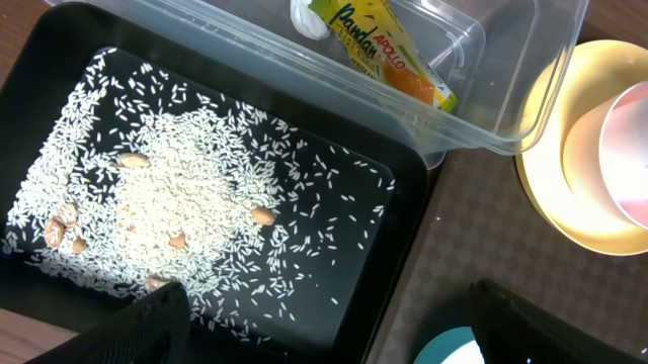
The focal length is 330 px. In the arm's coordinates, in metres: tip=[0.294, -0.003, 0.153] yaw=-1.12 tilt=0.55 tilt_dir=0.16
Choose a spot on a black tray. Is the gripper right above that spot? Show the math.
Black tray: pixel (77, 29)
Spot straight below the gripper: (287, 239)
Gap right in the picture ~ -0.144 m
Gap up in the picture ~ 0.142 m
Picture right, in the arm's axes = (cos(yaw), sin(yaw)) = (cos(-1.12), sin(-1.12)) = (0.436, -0.900)
Picture up, in the arm's axes = (-sin(yaw), cos(yaw)) = (0.900, 0.436)
Move = gap right * picture right + gap up * picture up = -0.144 * (0.436, -0.900) + 0.142 * (0.900, 0.436) = (0.065, 0.192) m
Goal = tip + move = (0.294, -0.003) + (0.065, 0.192) = (0.359, 0.189) m
Distance to move = sqrt(0.065**2 + 0.192**2) = 0.203 m
Lined up (within 0.02 m)? 0.203 >= 0.02, so no
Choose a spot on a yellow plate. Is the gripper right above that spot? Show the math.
Yellow plate: pixel (609, 65)
Spot straight below the gripper: (287, 239)
Gap right in the picture ~ 0.290 m
Gap up in the picture ~ 0.155 m
Picture right, in the arm's axes = (cos(yaw), sin(yaw)) = (cos(-1.12), sin(-1.12)) = (0.436, -0.900)
Picture up, in the arm's axes = (-sin(yaw), cos(yaw)) = (0.900, 0.436)
Move = gap right * picture right + gap up * picture up = 0.290 * (0.436, -0.900) + 0.155 * (0.900, 0.436) = (0.266, -0.193) m
Goal = tip + move = (0.294, -0.003) + (0.266, -0.193) = (0.560, -0.196) m
Distance to move = sqrt(0.266**2 + (-0.193)**2) = 0.329 m
Lined up (within 0.02 m)? 0.329 >= 0.02, so no
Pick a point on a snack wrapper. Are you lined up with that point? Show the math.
Snack wrapper: pixel (362, 21)
Spot straight below the gripper: (287, 239)
Gap right in the picture ~ 0.047 m
Gap up in the picture ~ 0.154 m
Picture right, in the arm's axes = (cos(yaw), sin(yaw)) = (cos(-1.12), sin(-1.12)) = (0.436, -0.900)
Picture up, in the arm's axes = (-sin(yaw), cos(yaw)) = (0.900, 0.436)
Move = gap right * picture right + gap up * picture up = 0.047 * (0.436, -0.900) + 0.154 * (0.900, 0.436) = (0.159, 0.025) m
Goal = tip + move = (0.294, -0.003) + (0.159, 0.025) = (0.453, 0.022) m
Distance to move = sqrt(0.159**2 + 0.025**2) = 0.161 m
Lined up (within 0.02 m)? 0.161 >= 0.02, so no
